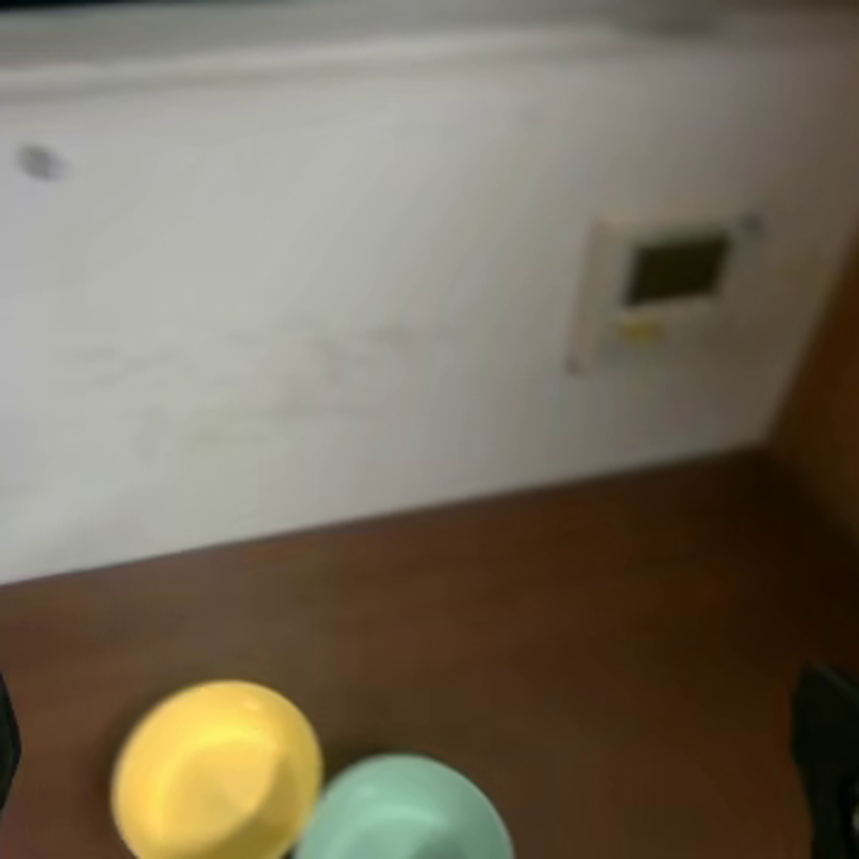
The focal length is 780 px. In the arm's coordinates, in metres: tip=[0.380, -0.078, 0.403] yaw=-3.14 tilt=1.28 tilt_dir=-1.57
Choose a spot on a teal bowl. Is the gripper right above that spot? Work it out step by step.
Teal bowl: at (404, 810)
Spot straight below the gripper: below the image
Offset right in the image ≈ 0.016 m
Offset up in the image ≈ 0.152 m
Image right, in the arm's axes = (cos(yaw), sin(yaw)) = (cos(-3.14), sin(-3.14)) = (-1.000, -0.002)
Image up, in the arm's axes = (-sin(yaw), cos(yaw)) = (0.002, -1.000)
Move = offset right · image right + offset up · image up = 0.016 · (-1.000, -0.002) + 0.152 · (0.002, -1.000) = (-0.016, -0.152) m
New position = tip + move = (0.380, -0.078) + (-0.016, -0.152) = (0.364, -0.230) m
Distance to move = √((-0.016)² + (-0.152)²) = 0.153 m
Lined up (within 0.02 m)? 0.153 ≥ 0.02, so no
